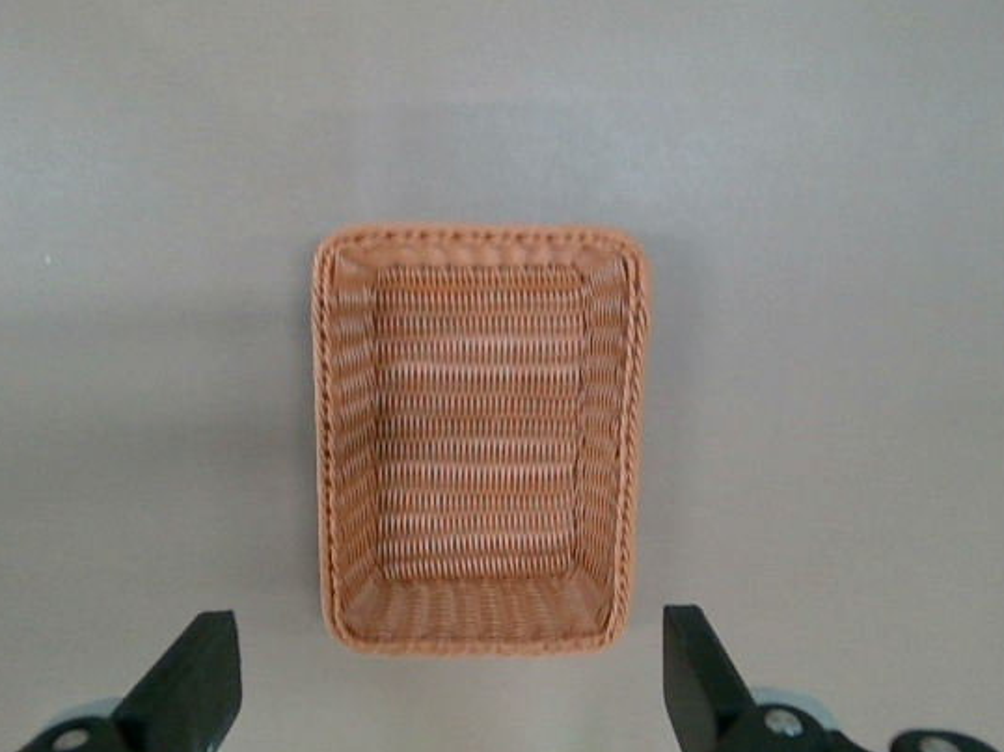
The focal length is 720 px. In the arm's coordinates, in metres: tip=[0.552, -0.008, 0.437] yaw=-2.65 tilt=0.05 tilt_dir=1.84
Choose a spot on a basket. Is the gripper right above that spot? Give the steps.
Basket: pixel (481, 347)
Spot straight below the gripper: (487, 345)
Error right in the image ≈ -0.005 m
Error up in the image ≈ -0.001 m
Image right, in the arm's axes = (cos(yaw), sin(yaw)) = (cos(-2.65), sin(-2.65)) = (-0.882, -0.472)
Image up, in the arm's axes = (-sin(yaw), cos(yaw)) = (0.472, -0.882)
Move = error right × image right + error up × image up = -0.005 × (-0.882, -0.472) + (-0.001) × (0.472, -0.882) = (0.004, 0.003) m
Target = tip + move = (0.552, -0.008) + (0.004, 0.003) = (0.556, -0.005) m
Distance to move = √(0.004² + 0.003²) = 0.005 m
Lined up (within 0.02 m)? 0.005 < 0.02, so yes
